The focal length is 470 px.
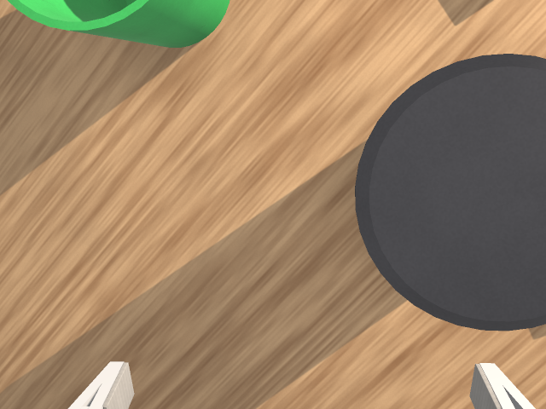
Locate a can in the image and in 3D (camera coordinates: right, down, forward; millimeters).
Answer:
(502,192), at (59, -3, 120)

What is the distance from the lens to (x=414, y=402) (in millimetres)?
240

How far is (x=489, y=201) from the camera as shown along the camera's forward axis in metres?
0.121

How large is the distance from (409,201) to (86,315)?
0.219 metres

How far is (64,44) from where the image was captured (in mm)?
265

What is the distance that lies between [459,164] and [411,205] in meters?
0.016

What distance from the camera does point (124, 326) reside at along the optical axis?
272 mm

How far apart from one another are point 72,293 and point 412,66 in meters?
0.224

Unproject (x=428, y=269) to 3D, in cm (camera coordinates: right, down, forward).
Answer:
(4.2, 1.7, 12.6)

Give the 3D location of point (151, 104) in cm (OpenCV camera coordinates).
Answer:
(-6.5, -5.4, 25.7)

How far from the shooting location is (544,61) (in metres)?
0.118

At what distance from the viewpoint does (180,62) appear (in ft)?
0.824

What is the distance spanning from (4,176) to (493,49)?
27.2cm

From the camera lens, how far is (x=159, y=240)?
263 millimetres

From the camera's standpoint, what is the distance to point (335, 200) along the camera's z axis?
0.240 m
